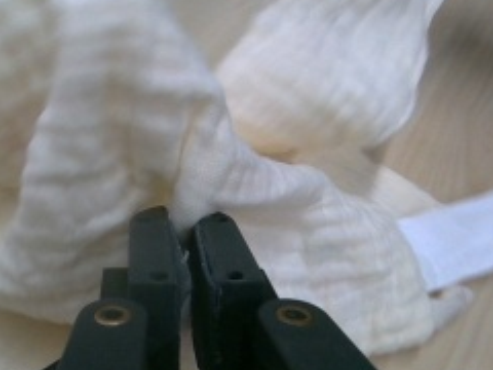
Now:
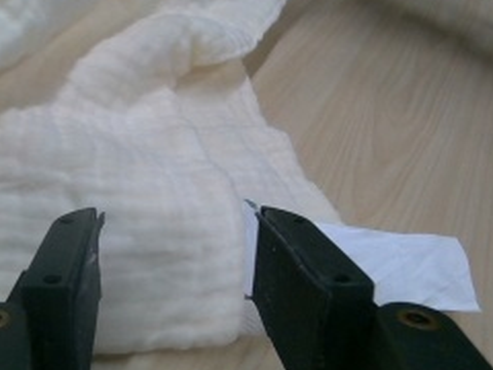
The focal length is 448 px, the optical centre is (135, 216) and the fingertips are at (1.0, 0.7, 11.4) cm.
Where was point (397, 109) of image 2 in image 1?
[491, 133]
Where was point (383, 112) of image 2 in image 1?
[475, 136]
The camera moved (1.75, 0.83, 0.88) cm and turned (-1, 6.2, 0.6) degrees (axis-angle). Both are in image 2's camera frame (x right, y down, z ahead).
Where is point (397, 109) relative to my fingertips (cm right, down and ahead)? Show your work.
In image 1: (491, 133)
Lens distortion: small
Without the rotation = (491, 133) rotated by (1, -6.2, -0.6) degrees = (418, 128)
Parallax in x = 418 - 397 = 21 px
Pixels from centre = 418 - 135 = 283 px
Depth = (focal length × move right - pixels from centre × move ahead) / parallax = (448 × 1.75 - 283 × 0.88) / 21 = (784 - 249.04) / 21 = 534.96 / 21 = 25.5 cm
Right of the camera ≈ 15.1 cm
Down from the camera ≈ -6.1 cm
Offset = (right, down, depth) - fingertips = (15.1, -6.1, 25.5) - (1.0, 0.7, 11.4) = (14.1, -6.8, 14.1) cm
Between the fingers? no
